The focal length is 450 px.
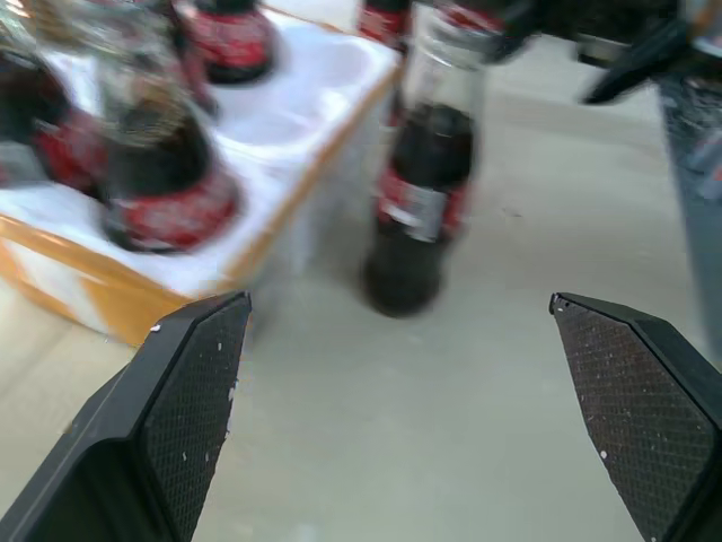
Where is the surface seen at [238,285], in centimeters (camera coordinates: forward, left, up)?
(19.1, 5.2, -0.5)

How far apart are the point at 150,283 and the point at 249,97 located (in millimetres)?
183

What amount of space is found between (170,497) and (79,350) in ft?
0.768

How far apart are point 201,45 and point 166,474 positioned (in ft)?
1.013

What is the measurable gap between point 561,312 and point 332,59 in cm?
28.6

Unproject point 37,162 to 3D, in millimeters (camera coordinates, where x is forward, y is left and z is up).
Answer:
(197, 143, 49)

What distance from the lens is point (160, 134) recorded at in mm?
167

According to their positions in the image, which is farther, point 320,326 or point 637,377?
point 320,326

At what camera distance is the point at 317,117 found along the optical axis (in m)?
0.260

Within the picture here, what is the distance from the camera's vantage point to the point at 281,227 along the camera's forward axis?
0.216 metres

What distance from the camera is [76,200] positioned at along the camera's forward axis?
199 mm

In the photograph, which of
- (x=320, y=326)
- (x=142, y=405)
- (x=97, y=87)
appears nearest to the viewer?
(x=142, y=405)

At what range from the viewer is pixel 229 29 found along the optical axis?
29.4cm

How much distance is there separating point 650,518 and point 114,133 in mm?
184

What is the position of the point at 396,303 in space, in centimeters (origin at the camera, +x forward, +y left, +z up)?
(28.0, -2.3, -1.9)

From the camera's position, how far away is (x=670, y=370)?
0.212ft

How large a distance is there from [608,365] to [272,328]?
22.0 cm

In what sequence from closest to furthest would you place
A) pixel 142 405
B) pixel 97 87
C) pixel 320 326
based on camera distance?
pixel 142 405
pixel 97 87
pixel 320 326

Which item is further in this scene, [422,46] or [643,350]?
[422,46]

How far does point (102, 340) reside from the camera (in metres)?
0.259

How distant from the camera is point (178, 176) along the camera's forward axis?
17.7 cm

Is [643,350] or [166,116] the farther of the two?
[166,116]

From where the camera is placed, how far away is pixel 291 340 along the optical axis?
27.2 cm
